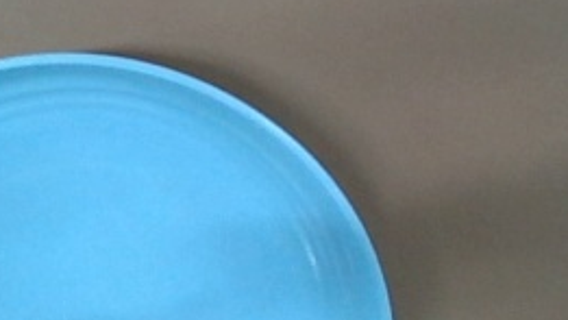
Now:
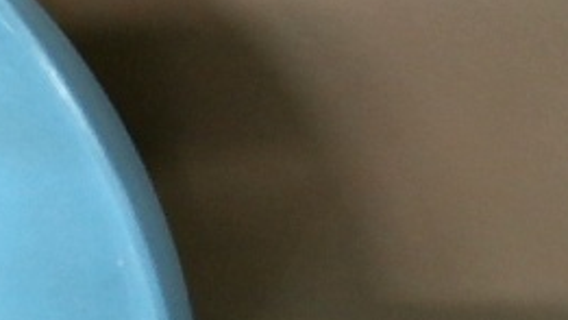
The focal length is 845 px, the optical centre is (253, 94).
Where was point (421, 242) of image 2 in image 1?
[386, 210]
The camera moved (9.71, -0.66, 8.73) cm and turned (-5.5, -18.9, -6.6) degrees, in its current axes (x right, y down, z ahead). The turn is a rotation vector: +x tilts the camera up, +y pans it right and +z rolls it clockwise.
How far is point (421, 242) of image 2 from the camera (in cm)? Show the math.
Match in image 1: (386, 210)
Lens distortion: small
With the camera's turn undone = (386, 210) rotated by (5.5, 18.9, 6.6) degrees = (684, 169)
Parallax in x = 684 - 421 = 263 px
Pixels from centre = 684 - 253 = 431 px
Depth = (focal length * move right - pixels from centre * move ahead) / parallax = (845 * 9.71 - 431 * 8.73) / 263 = (8204.95 - 3762.63) / 263 = 4442.32 / 263 = 16.9 cm
